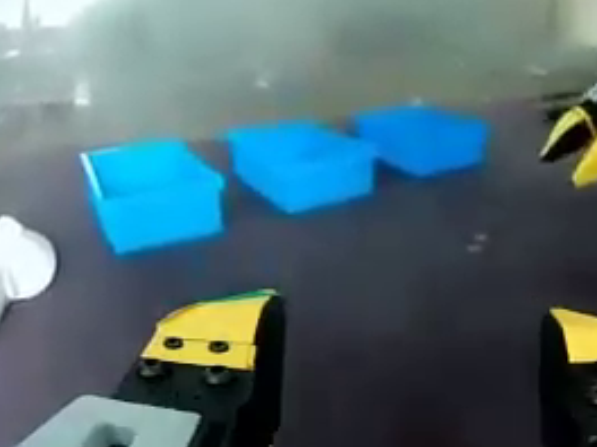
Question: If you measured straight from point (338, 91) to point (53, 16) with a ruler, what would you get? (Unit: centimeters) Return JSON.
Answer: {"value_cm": 51.3}

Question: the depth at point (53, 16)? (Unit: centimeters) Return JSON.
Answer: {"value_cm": 58.7}

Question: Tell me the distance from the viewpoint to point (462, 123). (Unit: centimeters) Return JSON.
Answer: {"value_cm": 60.4}

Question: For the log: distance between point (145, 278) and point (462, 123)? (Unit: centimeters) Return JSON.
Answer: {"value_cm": 45.0}

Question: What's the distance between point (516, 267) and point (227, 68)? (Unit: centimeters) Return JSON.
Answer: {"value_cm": 55.3}

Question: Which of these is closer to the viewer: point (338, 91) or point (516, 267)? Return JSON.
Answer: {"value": "point (516, 267)"}

